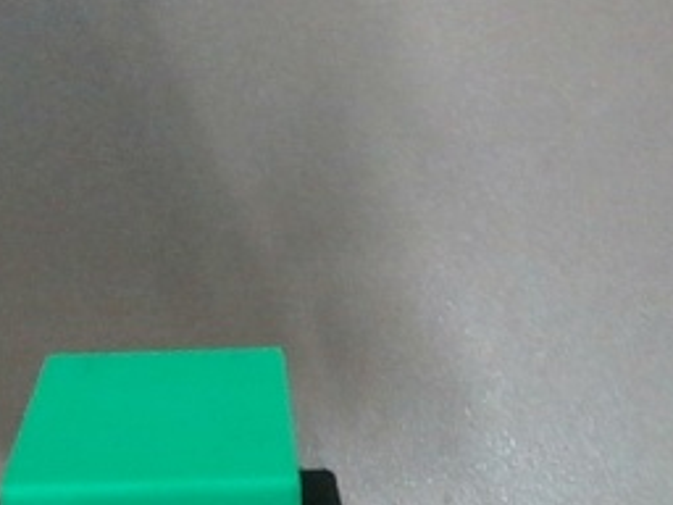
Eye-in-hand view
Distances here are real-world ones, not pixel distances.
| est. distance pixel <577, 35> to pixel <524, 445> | 7.6 centimetres |
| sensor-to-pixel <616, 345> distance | 19.4 centimetres |
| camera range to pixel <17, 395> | 18.4 centimetres |
